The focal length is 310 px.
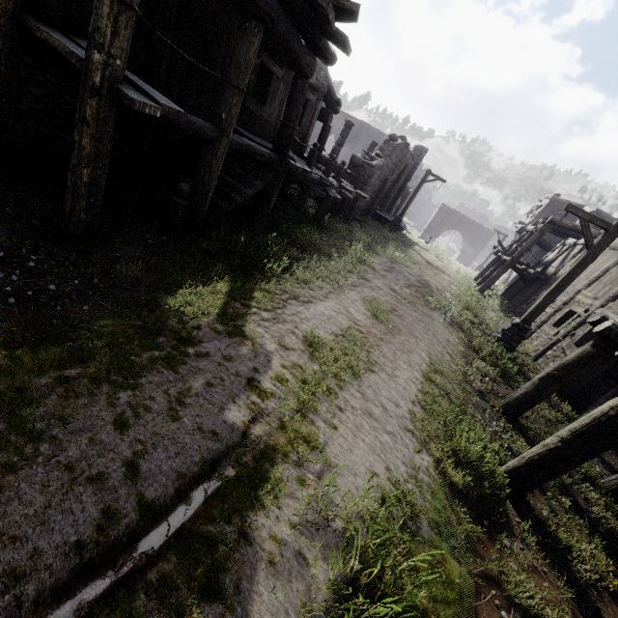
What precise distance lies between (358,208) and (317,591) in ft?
54.9

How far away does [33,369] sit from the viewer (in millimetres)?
2830

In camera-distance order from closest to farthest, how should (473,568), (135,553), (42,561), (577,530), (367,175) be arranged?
(42,561)
(135,553)
(473,568)
(577,530)
(367,175)

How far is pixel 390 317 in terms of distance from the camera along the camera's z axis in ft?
26.6

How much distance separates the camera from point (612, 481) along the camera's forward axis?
6.12 m

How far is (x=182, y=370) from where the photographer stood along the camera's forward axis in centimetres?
357

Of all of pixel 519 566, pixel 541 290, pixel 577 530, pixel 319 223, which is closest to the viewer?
pixel 519 566

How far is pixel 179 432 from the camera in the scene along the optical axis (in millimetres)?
2998

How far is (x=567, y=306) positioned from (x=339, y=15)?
1356cm

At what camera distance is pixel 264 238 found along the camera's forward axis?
22.2 feet

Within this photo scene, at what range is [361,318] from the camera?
716 centimetres

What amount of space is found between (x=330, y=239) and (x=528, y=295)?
13.3 meters

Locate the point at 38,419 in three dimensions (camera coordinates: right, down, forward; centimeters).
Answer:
(-216, 88, 246)

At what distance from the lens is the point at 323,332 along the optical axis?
577 cm

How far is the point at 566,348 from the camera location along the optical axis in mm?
10602

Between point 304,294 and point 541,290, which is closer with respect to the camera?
point 304,294

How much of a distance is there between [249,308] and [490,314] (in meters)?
13.5

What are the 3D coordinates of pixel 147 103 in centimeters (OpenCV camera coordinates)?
(-217, -275, 415)

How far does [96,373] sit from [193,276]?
2640 mm

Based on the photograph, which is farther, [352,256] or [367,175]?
[367,175]

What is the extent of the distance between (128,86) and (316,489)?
572 cm

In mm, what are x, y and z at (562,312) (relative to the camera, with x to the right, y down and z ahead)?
(10600, 141, 12922)

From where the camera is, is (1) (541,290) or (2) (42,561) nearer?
(2) (42,561)
